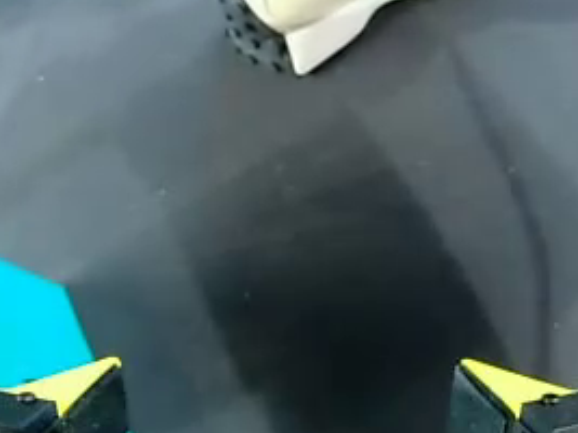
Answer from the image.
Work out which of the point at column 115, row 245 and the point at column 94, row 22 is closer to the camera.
The point at column 115, row 245

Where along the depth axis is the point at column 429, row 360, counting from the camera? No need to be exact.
26 cm

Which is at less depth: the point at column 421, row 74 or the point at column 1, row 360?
The point at column 1, row 360

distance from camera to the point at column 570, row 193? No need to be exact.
29 cm

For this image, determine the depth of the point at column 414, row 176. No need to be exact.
30 cm

